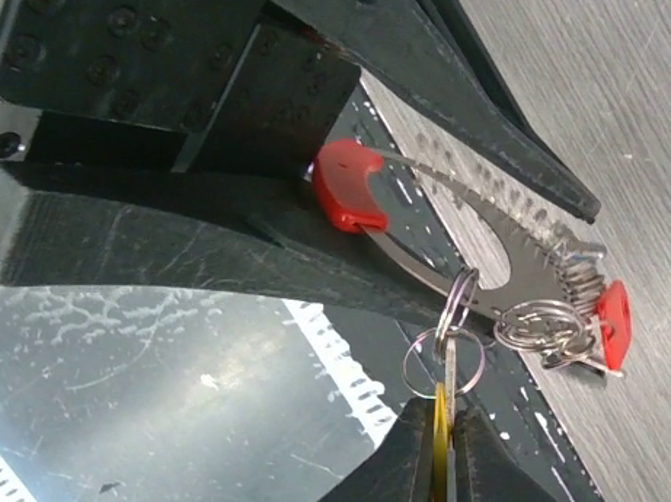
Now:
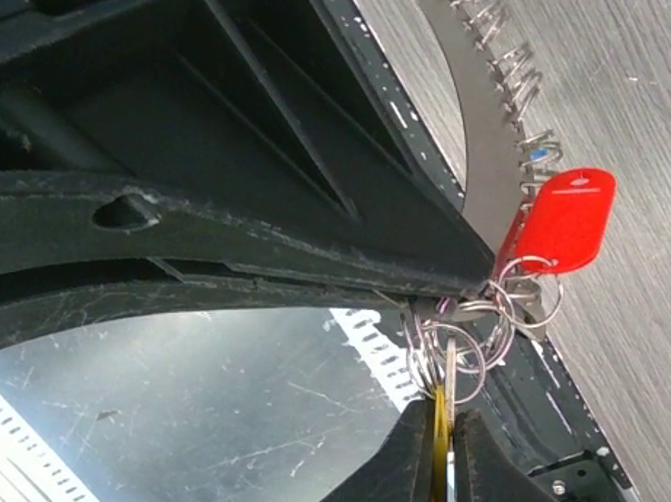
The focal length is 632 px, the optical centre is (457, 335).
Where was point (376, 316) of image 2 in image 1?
[380, 387]
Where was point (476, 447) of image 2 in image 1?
on the gripper
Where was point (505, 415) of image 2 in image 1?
hidden
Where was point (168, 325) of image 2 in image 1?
[175, 395]
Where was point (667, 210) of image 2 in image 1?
[667, 281]
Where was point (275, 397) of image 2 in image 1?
[278, 470]
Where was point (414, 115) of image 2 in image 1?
[419, 191]
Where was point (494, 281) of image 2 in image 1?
moved
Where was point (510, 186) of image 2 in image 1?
moved
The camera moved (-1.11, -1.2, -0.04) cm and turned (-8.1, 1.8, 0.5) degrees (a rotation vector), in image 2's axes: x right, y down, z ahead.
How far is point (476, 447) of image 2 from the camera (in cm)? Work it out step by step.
In image 1: it moves with the camera, so can't triangulate
Depth ~ 10.7 cm
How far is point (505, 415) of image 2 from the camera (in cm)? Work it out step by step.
In image 1: hidden, so can't triangulate
Depth ~ 46.3 cm
